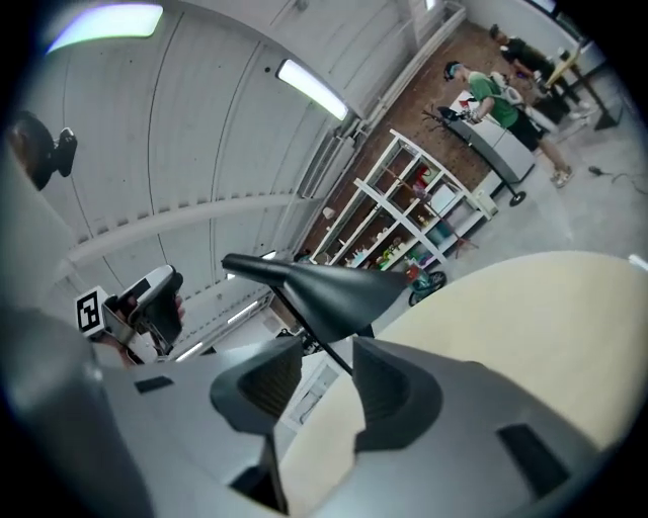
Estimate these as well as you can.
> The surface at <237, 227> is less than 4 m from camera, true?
Yep.
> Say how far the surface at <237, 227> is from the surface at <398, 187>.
A string stretched from the surface at <237, 227> to the surface at <398, 187> would measure 2.86 m.
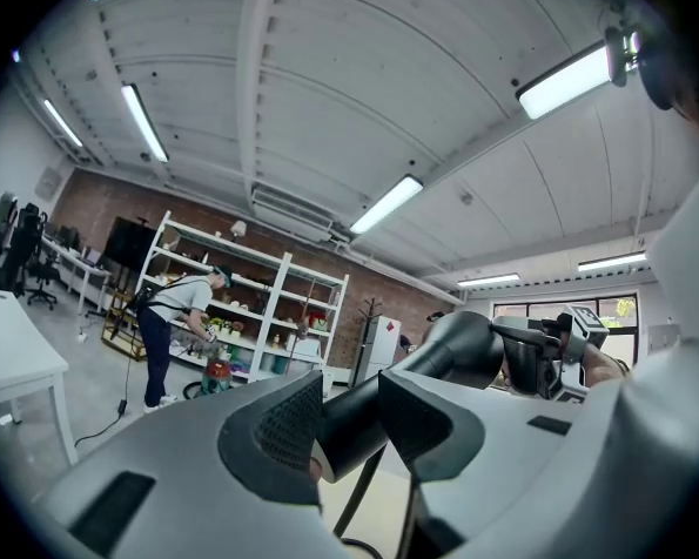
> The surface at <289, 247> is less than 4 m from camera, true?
Yep.
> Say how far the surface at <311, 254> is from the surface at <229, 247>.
A string stretched from the surface at <311, 254> to the surface at <229, 247> would measure 1.46 m.
